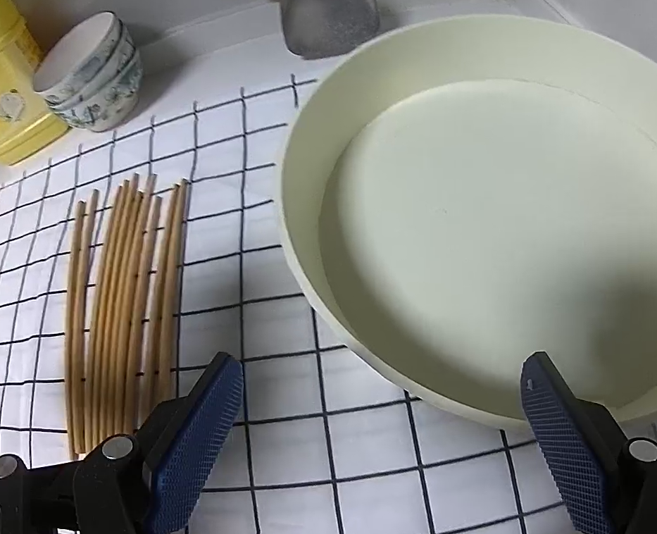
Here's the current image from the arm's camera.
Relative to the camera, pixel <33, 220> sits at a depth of 374 mm.
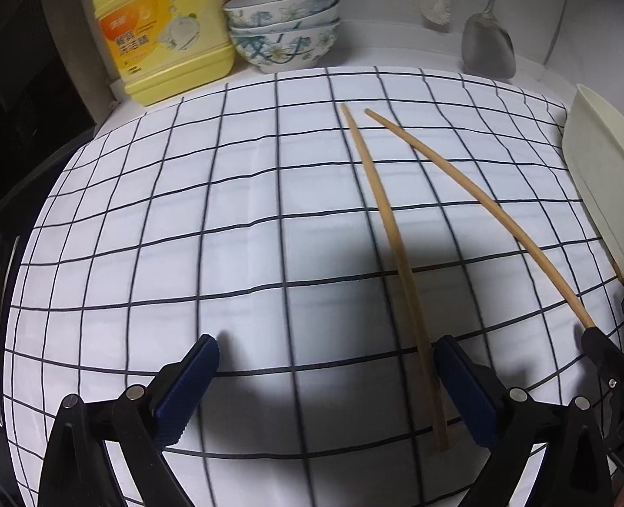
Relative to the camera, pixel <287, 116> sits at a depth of 191 mm.
